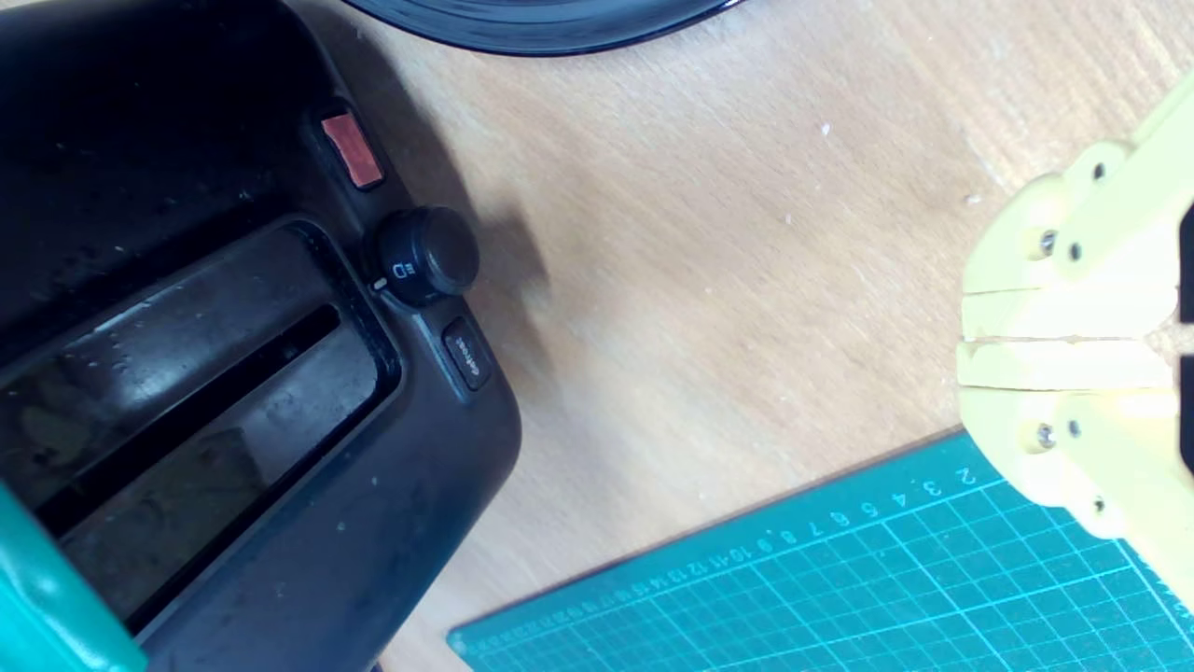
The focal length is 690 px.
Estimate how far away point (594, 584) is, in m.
0.418
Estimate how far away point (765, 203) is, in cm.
26.3
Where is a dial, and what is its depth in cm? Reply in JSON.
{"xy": [428, 254], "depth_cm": 24.7}
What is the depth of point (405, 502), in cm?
25.4
